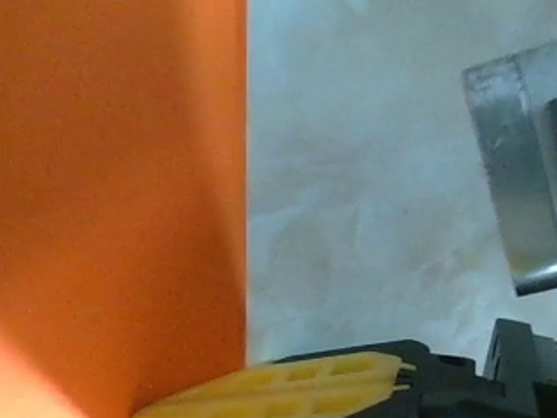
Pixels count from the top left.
1. How much deeper does pixel 411,102 sit in the image than pixel 110,137? (in inches) No need to be exact.
2
